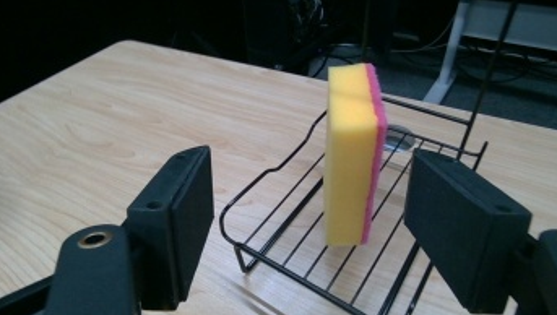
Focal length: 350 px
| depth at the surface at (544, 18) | 1.3 meters. |
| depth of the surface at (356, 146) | 0.2 meters. |
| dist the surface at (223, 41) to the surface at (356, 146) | 1.5 meters. |
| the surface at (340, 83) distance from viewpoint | 0.2 meters. |
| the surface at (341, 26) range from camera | 1.9 meters. |
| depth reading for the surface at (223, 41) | 1.6 meters. |
